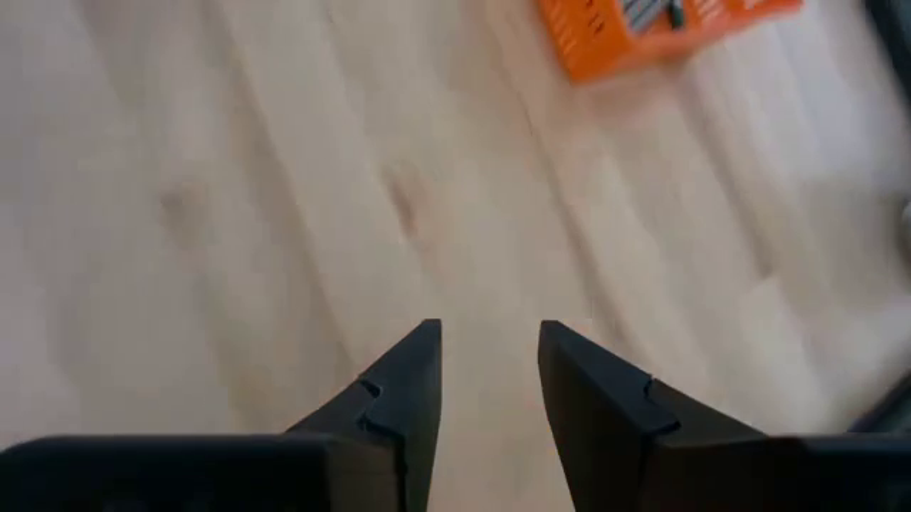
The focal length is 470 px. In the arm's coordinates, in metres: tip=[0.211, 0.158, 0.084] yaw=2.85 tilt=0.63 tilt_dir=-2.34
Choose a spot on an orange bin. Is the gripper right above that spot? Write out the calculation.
Orange bin: pixel (602, 49)
Going straight down, the gripper lands at: (401, 344)
Gap right in the picture ~ 0.095 m
Gap up in the picture ~ 0.150 m
Picture right, in the arm's axes = (cos(yaw), sin(yaw)) = (cos(2.85), sin(2.85)) = (-0.958, 0.287)
Picture up, in the arm's axes = (-sin(yaw), cos(yaw)) = (-0.287, -0.958)
Move = gap right * picture right + gap up * picture up = 0.095 * (-0.958, 0.287) + 0.150 * (-0.287, -0.958) = (-0.134, -0.116) m
Target = tip + move = (0.211, 0.158) + (-0.134, -0.116) = (0.077, 0.042) m
Length of the move = sqrt((-0.134)**2 + (-0.116)**2) = 0.177 m
Lined up (within 0.02 m)? 0.177 >= 0.02, so no
